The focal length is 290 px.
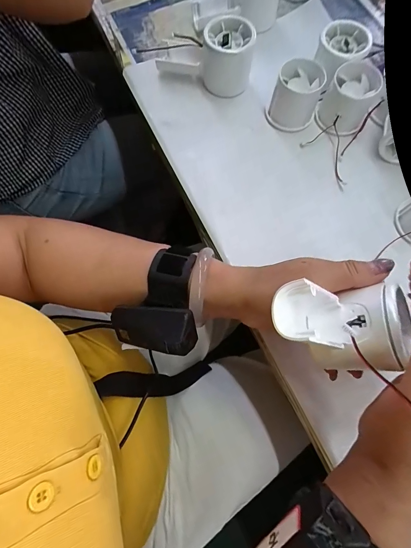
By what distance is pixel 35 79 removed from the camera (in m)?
0.449

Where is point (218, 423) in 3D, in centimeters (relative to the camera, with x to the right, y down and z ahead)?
(1.6, 19.1, 37.6)

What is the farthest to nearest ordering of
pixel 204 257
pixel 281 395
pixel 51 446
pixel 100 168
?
pixel 100 168 > pixel 281 395 > pixel 204 257 > pixel 51 446

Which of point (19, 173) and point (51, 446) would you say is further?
point (19, 173)

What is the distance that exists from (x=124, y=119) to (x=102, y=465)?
1.985ft

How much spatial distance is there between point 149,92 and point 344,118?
0.236m

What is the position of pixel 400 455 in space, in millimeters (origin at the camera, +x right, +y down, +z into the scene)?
(105, 98, 158)

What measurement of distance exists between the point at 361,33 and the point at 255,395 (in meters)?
0.471

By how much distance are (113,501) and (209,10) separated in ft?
1.770

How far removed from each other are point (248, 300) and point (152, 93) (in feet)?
0.984

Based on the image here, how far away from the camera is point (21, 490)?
0.146 m

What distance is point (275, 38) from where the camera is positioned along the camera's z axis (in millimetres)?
421

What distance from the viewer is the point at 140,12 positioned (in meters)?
0.411

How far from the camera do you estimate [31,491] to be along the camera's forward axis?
0.490 feet

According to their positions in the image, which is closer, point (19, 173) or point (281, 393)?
point (281, 393)

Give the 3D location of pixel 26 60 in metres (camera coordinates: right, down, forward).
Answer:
(-0.257, -0.306, 0.421)

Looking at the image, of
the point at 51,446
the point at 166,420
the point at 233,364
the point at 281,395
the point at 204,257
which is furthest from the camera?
the point at 233,364

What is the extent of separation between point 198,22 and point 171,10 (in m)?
0.054

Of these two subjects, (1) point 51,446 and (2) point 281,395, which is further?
(2) point 281,395

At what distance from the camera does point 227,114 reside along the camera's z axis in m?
0.371

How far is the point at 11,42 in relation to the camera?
0.391 m

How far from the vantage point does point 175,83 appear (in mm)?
374

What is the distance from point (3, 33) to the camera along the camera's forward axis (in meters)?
0.376
